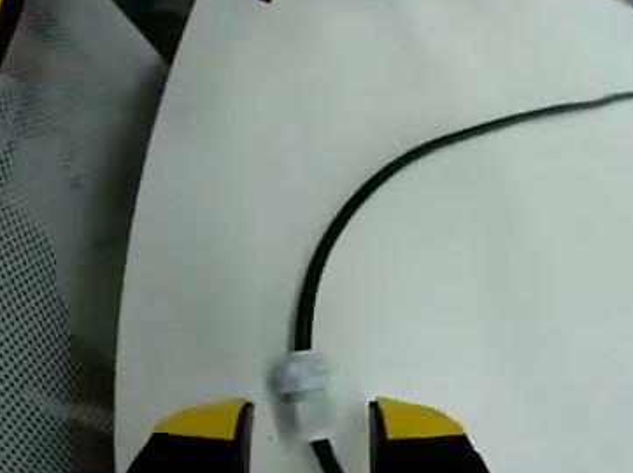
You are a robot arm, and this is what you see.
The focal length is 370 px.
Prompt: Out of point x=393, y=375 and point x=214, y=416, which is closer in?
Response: point x=214, y=416

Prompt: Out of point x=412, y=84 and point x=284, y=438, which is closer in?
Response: point x=284, y=438

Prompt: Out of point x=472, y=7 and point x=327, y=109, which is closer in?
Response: point x=327, y=109

